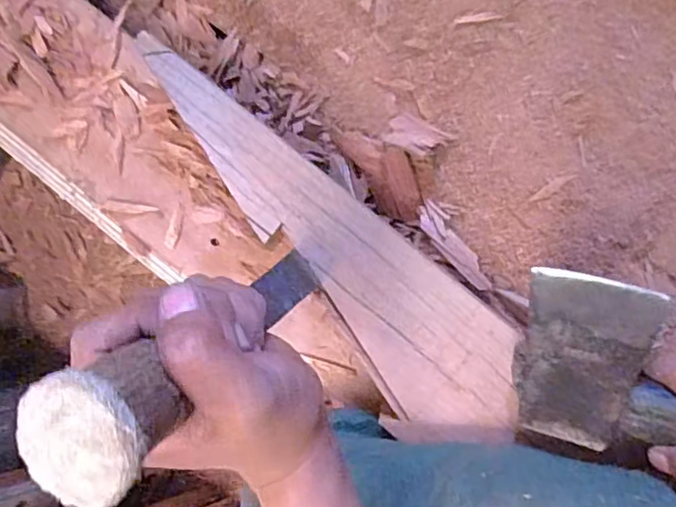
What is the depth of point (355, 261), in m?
0.403
